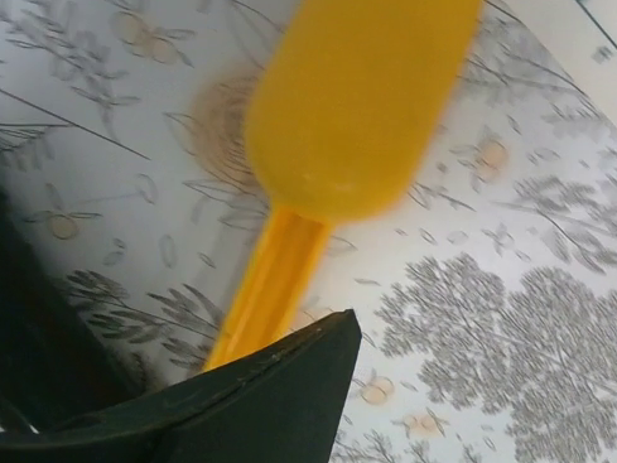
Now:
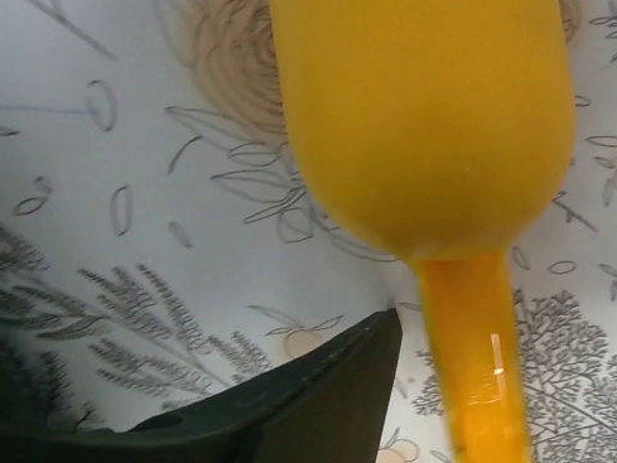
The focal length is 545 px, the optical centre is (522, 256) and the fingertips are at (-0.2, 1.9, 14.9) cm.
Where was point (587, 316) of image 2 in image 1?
[482, 267]
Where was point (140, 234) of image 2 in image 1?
[181, 264]
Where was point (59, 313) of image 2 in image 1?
[141, 324]
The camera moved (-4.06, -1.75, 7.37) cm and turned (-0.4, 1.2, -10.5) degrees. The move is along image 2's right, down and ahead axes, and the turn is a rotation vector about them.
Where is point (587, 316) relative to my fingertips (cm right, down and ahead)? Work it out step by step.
In image 1: (482, 267)
Lens distortion: small
Corrected for the turn = (482, 267) rotated by (0.4, -1.2, 10.5) degrees = (470, 255)
Disparity in x = 470 - 587 = -117 px
Pixels from centre = 470 - 522 = -52 px
Depth = (focal length * move right - pixels from centre * move ahead) / disparity = (545 * (-4.06) - (-52) * 7.37) / (-117) = (-2212.7 - (-383.24)) / (-117) = -1829.46 / (-117) = 15.6 cm
Right of the camera = (x - centre x) * depth / focal length = (587 - 522) * 15.6 / 545 = 1.9 cm
Down from the camera = (y - centre y) * depth / focal length = (316 - 256) * 15.6 / 545 = 1.7 cm
From the fingertips = (right, down, depth) - fingertips = (1.9, 1.7, 15.6) - (-0.2, 1.9, 14.9) = (2.1, -0.2, 0.7) cm
Would closing now pinch that exact spot? maybe
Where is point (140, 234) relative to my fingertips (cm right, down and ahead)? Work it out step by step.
In image 1: (181, 264)
Lens distortion: small
Corrected for the turn = (181, 264) rotated by (0.4, -1.2, 10.5) degrees = (170, 196)
Disparity in y = 196 - 234 = -38 px
Pixels from centre = 196 - 256 = -60 px
Depth = (focal length * move down - pixels from centre * move ahead) / disparity = (545 * (-1.75) - (-60) * 7.37) / (-38) = (-953.75 - (-442.2)) / (-38) = -511.55 / (-38) = 13.5 cm
Right of the camera = (x - centre x) * depth / focal length = (140 - 522) * 13.5 / 545 = -9.5 cm
Down from the camera = (y - centre y) * depth / focal length = (234 - 256) * 13.5 / 545 = -0.5 cm
From the fingertips = (right, down, depth) - fingertips = (-9.5, -0.5, 13.5) - (-0.2, 1.9, 14.9) = (-9.3, -2.4, -1.4) cm
Would closing now pinch that exact spot? no
